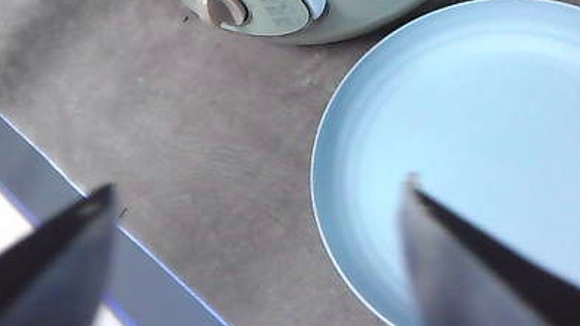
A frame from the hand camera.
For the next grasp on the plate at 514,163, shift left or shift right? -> right
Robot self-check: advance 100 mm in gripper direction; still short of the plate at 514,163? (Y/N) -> Y.
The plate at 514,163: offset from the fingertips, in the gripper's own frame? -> 141 mm to the right / 107 mm down / 207 mm forward.
